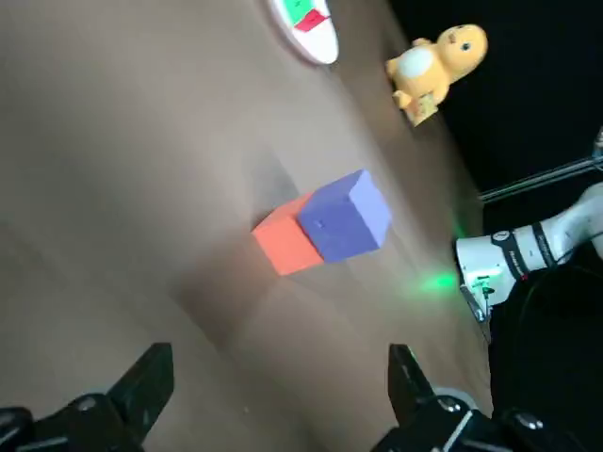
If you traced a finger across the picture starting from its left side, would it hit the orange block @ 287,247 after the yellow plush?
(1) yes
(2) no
2
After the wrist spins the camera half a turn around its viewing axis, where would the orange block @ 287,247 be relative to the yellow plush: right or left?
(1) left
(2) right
2
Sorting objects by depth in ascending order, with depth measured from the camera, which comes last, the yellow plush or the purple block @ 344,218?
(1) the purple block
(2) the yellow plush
2
